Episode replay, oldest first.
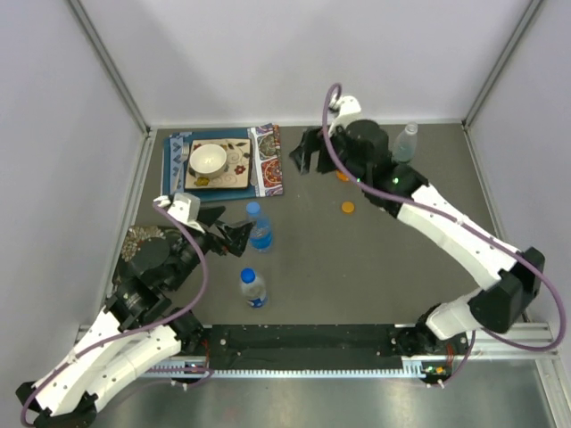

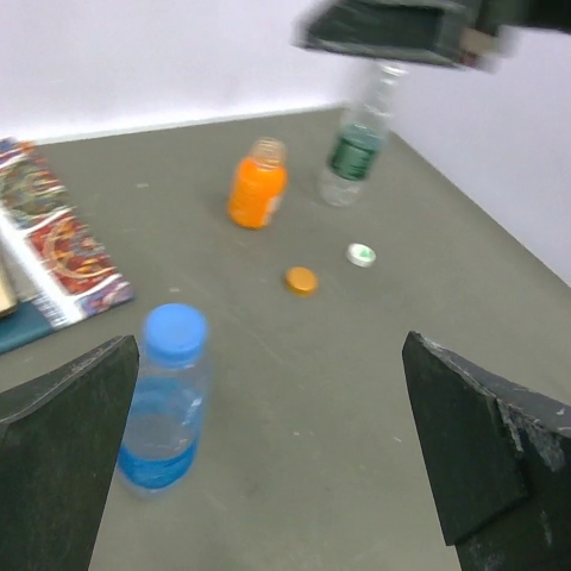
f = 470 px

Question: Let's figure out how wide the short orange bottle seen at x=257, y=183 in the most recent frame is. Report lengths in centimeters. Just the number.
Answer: 6.7

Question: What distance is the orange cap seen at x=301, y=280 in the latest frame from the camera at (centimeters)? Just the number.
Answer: 58.8

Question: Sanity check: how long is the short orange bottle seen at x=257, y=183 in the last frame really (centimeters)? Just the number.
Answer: 12.0

